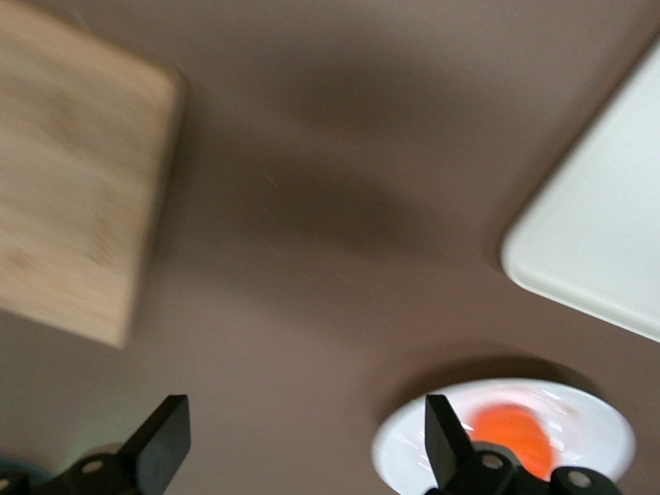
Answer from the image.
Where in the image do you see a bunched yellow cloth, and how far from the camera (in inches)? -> not visible
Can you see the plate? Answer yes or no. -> yes
